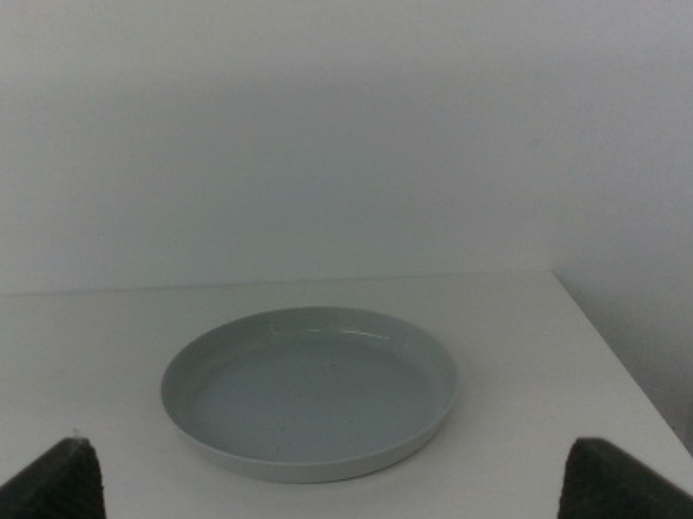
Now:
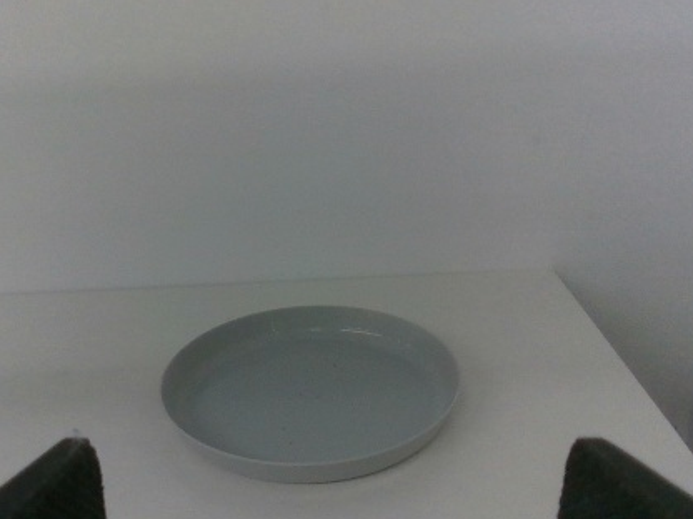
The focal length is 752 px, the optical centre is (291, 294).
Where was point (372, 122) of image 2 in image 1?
[371, 123]
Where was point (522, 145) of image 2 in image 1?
[521, 146]
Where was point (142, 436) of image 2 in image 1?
[142, 436]
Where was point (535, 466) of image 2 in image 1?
[534, 466]
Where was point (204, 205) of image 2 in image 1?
[203, 206]
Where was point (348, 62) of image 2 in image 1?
[348, 63]
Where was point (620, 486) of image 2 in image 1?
on the gripper
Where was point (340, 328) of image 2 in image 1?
[340, 329]
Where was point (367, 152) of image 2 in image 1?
[366, 153]
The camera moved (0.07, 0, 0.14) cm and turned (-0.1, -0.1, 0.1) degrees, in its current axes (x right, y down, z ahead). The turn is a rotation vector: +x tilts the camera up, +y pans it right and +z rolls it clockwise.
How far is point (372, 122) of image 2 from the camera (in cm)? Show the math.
Same point in image 1: (371, 123)
Lens distortion: small
With the camera's turn undone = (371, 123) rotated by (0.1, 0.1, -0.1) degrees = (372, 121)
Disparity in y = 121 - 122 = -1 px, too small to triangulate
Depth ≈ 59.9 cm
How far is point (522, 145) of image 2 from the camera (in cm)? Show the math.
Same point in image 1: (521, 146)
Lens distortion: small
With the camera's turn undone = (521, 146) rotated by (0.1, 0.1, -0.1) degrees = (522, 144)
Disparity in y = 144 - 145 = -1 px, too small to triangulate
Depth ≈ 60.7 cm
